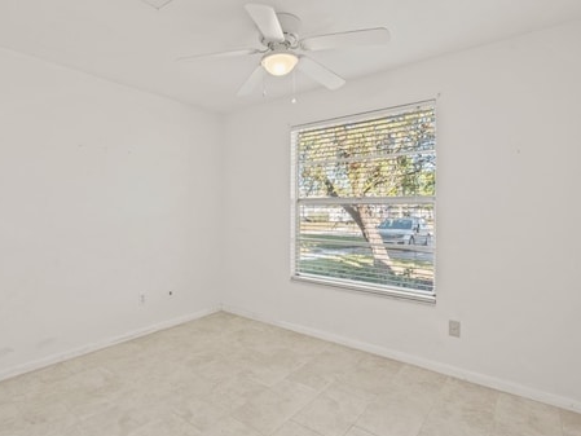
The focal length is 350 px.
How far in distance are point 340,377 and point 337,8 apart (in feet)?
8.60

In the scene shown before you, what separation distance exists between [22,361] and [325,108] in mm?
3500

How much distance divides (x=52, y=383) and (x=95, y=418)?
0.69 m

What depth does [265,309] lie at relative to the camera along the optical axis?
4092 millimetres

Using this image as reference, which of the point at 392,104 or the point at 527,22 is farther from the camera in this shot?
the point at 392,104

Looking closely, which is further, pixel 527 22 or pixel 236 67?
pixel 236 67

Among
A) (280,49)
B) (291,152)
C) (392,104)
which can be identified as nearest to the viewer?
(280,49)

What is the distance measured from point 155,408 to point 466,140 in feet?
9.76

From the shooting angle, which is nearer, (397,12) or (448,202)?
(397,12)

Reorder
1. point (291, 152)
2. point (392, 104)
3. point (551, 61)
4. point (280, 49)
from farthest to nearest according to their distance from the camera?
point (291, 152), point (392, 104), point (551, 61), point (280, 49)

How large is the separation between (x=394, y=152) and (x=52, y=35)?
288 centimetres

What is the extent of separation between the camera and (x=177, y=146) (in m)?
3.92

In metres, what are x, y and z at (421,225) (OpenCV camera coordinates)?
(1.10, 0.06, 3.20)

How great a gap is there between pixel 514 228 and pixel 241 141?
2.89 meters

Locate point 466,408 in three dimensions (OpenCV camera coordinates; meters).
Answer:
(1.14, 1.25, 2.50)

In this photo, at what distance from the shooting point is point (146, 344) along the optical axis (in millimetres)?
3297

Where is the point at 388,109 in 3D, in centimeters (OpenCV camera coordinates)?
(85, -97, 325)

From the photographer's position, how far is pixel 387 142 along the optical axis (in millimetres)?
3336

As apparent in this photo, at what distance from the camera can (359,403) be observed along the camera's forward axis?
249 centimetres

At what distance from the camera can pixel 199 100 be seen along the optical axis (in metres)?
3.88

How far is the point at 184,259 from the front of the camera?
402cm

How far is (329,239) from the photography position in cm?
373

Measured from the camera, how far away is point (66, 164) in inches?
114
